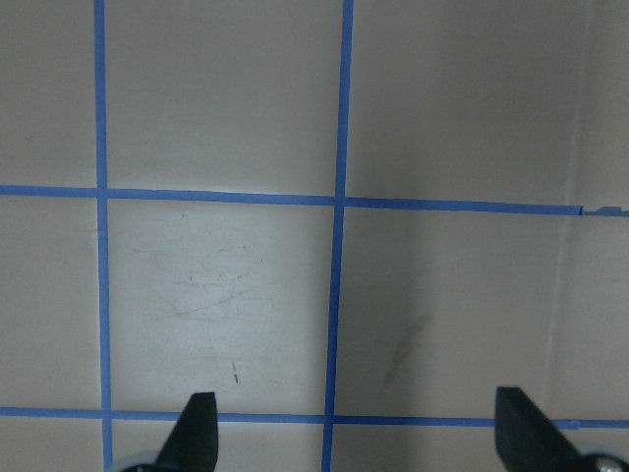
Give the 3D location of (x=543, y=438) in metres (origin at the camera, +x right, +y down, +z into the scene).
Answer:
(0.057, 0.051, 0.115)

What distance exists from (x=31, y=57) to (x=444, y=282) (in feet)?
1.53

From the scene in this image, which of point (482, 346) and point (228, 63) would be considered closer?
point (228, 63)

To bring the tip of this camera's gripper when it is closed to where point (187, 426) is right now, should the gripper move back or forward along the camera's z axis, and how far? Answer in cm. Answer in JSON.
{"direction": "back", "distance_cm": 3.8}

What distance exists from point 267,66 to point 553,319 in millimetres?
400

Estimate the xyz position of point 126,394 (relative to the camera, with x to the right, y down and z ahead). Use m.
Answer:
(-0.205, 0.168, 0.489)

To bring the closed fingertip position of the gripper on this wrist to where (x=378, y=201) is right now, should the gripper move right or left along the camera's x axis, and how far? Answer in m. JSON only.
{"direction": "right", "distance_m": 0.051}

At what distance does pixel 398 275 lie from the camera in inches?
18.88

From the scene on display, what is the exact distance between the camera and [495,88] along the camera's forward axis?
1.493 ft

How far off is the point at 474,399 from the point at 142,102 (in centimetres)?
46.7

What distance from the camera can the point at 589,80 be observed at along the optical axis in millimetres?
457

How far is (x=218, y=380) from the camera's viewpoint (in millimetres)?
490

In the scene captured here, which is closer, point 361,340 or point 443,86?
point 443,86

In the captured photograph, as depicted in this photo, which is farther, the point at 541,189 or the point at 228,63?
the point at 541,189

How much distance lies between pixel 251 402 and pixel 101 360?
16.4 cm

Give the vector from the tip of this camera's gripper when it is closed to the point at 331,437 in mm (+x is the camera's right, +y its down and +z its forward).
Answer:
(4, 163, 343)

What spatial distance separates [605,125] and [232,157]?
0.38 meters

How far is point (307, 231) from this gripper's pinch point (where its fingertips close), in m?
0.32

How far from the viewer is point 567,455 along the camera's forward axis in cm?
10.9

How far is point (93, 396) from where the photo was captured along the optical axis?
488mm

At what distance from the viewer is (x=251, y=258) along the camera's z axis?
0.47 metres

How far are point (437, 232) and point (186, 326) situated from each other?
0.924 feet

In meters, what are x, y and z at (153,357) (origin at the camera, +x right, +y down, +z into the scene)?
(-0.173, 0.127, 0.484)

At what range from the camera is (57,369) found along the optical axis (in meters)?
0.48

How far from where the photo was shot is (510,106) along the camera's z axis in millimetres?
458
